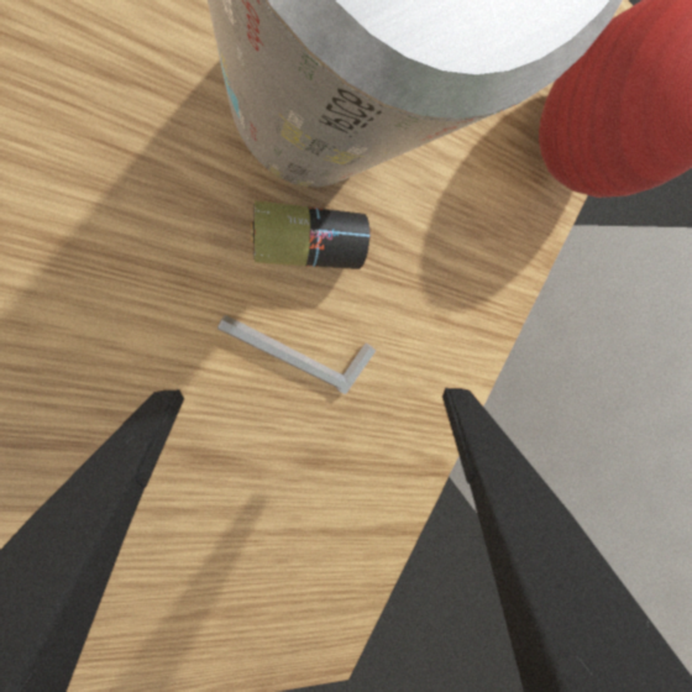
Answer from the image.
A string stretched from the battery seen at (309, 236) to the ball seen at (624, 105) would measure 12.8 centimeters.
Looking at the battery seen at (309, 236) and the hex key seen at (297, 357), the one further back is the hex key.
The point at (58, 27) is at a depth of 11.4 centimeters.
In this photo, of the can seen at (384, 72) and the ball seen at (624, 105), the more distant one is the ball.
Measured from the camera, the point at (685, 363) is 40.4 centimeters away.
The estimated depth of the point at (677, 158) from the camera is 12.6 centimeters.
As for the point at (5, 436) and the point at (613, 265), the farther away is the point at (613, 265).
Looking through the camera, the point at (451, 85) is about 4.3 centimeters away.
